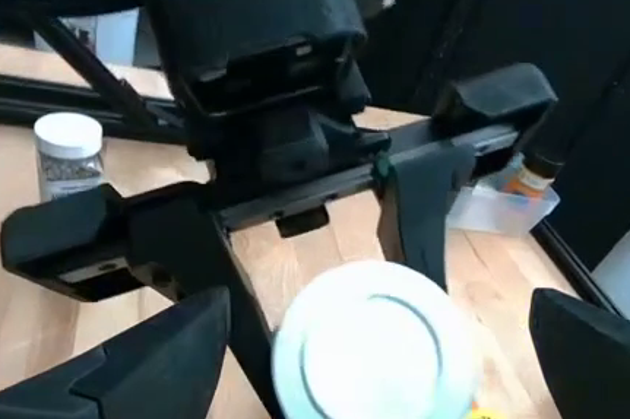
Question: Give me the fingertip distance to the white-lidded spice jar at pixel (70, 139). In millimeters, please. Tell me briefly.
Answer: Something like 318 mm.

